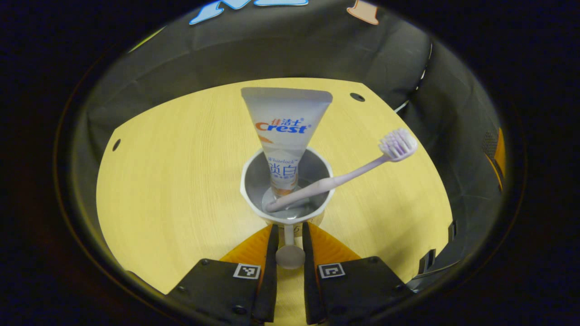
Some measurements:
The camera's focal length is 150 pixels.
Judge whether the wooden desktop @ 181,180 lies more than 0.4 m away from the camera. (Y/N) N
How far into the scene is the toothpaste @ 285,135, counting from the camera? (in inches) 3.2 in
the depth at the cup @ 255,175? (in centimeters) 13.9 cm
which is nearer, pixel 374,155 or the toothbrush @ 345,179 the toothbrush @ 345,179
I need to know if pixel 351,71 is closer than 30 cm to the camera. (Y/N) N
